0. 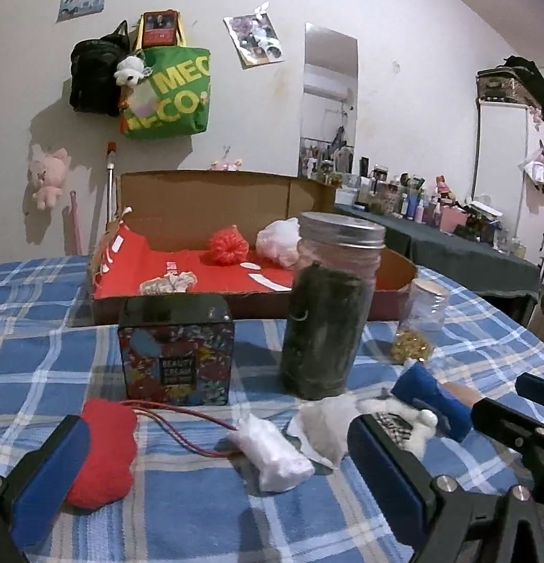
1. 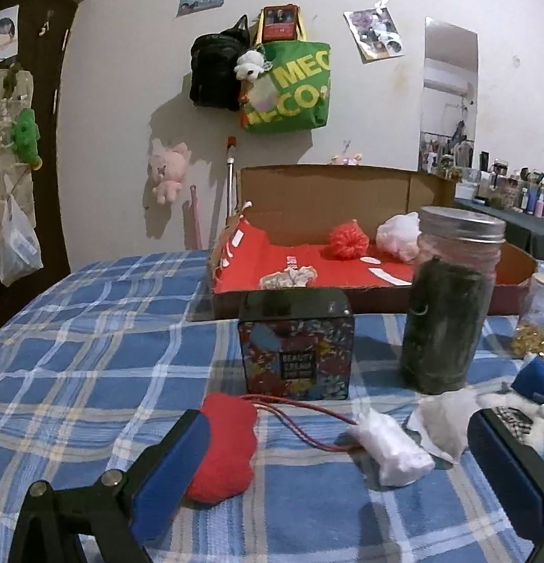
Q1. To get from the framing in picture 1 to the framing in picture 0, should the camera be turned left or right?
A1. Right.

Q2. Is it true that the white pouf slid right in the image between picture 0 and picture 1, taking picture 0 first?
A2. Yes.

